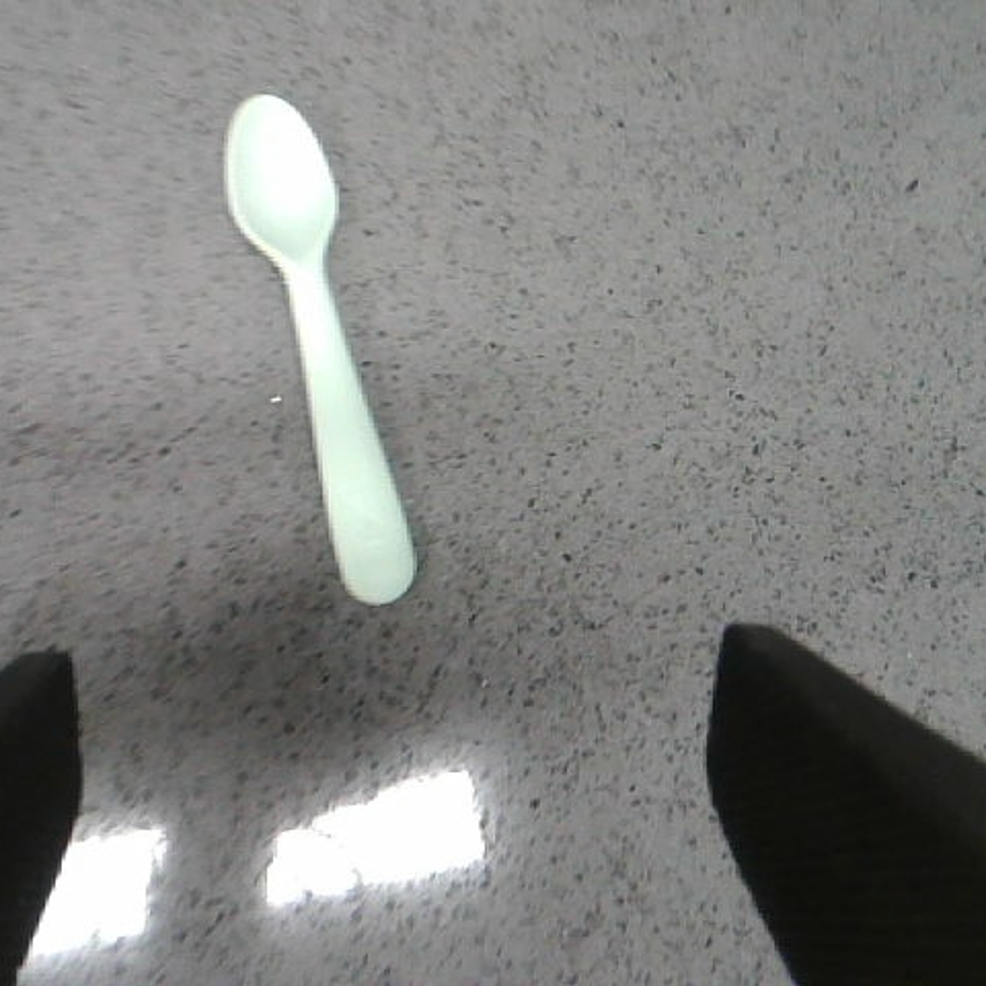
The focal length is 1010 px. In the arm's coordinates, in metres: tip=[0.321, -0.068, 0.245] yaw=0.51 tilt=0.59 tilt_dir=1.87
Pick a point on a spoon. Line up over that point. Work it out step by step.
Spoon: pixel (278, 175)
Where the gripper would land: (289, 670)
Error right in the image ~ -0.009 m
Error up in the image ~ 0.148 m
Image right, in the arm's axes = (cos(yaw), sin(yaw)) = (cos(0.51), sin(0.51)) = (0.873, 0.488)
Image up, in the arm's axes = (-sin(yaw), cos(yaw)) = (-0.488, 0.873)
Move = error right * image right + error up * image up = -0.009 * (0.873, 0.488) + 0.148 * (-0.488, 0.873) = (-0.080, 0.125) m
New position = tip + move = (0.321, -0.068) + (-0.080, 0.125) = (0.241, 0.057) m
Length of the move = sqrt((-0.080)**2 + 0.125**2) = 0.148 m
Lined up before the move (within 0.02 m)? 0.148 >= 0.02, so no
